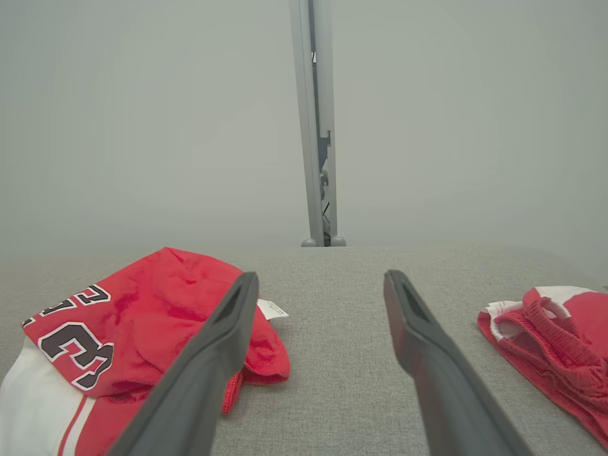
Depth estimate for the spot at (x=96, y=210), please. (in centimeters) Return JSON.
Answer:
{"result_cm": 82.5}
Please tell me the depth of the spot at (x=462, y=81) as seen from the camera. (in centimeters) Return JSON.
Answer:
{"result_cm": 63.2}
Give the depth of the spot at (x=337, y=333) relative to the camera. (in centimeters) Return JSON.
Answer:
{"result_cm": 30.4}
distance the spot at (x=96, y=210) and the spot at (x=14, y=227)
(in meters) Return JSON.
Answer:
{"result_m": 0.264}
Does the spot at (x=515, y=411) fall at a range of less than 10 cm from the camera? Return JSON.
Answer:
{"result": false}
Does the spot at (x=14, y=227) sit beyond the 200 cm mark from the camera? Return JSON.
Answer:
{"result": false}
